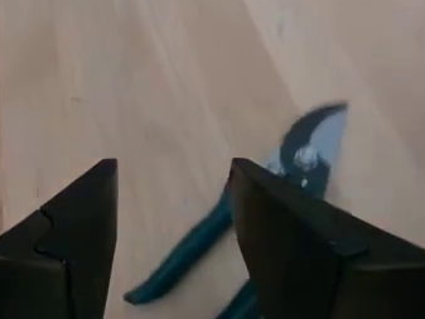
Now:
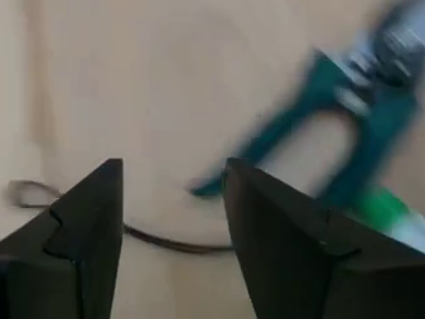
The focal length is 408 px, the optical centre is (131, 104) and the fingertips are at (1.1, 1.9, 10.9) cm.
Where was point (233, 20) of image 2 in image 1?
[170, 134]
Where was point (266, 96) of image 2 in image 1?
[196, 206]
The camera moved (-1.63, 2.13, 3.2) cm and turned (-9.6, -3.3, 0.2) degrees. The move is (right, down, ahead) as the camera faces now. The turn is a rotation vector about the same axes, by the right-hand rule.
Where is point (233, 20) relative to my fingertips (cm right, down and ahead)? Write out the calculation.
Match in image 1: (170, 134)
Lens distortion: small
With the camera's turn undone = (170, 134) rotated by (9.6, 3.3, -0.2) degrees = (194, 65)
Parallax in y = 65 − 20 = 45 px
Pixels from centre = 65 − 104 = -39 px
Depth = (focal length × move down − pixels from centre × move ahead) / parallax = (408 × 2.13 − (-39) × 3.2) / 45 = (869.04 − (-124.8)) / 45 = 993.84 / 45 = 22.1 cm
Right of the camera = (x − centre x) × depth / focal length = (233 − 131) × 22.1 / 408 = 5.5 cm
Down from the camera = (y − centre y) × depth / focal length = (20 − 104) × 22.1 / 408 = -4.5 cm
From the fingertips = (right, down, depth) − fingertips = (5.5, -4.5, 22.1) − (1.1, 1.9, 10.9) = (4.4, -6.4, 11.2) cm
Would closing now pinch that exact spot? no
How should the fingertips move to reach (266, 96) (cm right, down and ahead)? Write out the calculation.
Match in image 1: (196, 206)
Lens distortion: small
With the camera's turn undone = (196, 206) rotated by (9.6, 3.3, -0.2) degrees = (219, 136)
Parallax in x = 219 − 266 = -47 px
Pixels from centre = 219 − 131 = 88 px
Depth = (focal length × move right − pixels from centre × move ahead) / parallax = (408 × (-1.63) − 88 × 3.2) / (-47) = (-665.04 − 281.6) / (-47) = -946.64 / (-47) = 20.1 cm
Right of the camera = (x − centre x) × depth / focal length = (266 − 131) × 20.1 / 408 = 6.7 cm
Down from the camera = (y − centre y) × depth / focal length = (96 − 104) × 20.1 / 408 = -0.4 cm
From the fingertips = (right, down, depth) − fingertips = (6.7, -0.4, 20.1) − (1.1, 1.9, 10.9) = (5.6, -2.3, 9.2) cm
Would closing now pinch that exact spot? no
